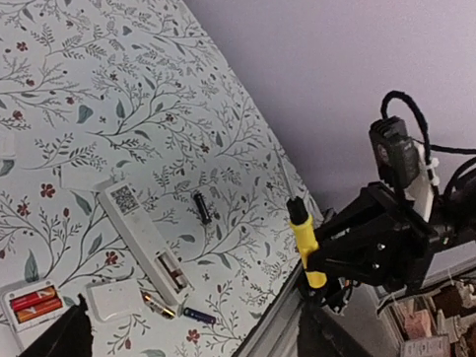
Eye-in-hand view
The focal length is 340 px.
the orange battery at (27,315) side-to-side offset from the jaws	left 13.9 centimetres
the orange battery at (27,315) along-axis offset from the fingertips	9.0 centimetres
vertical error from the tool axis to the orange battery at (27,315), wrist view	down 13.4 centimetres
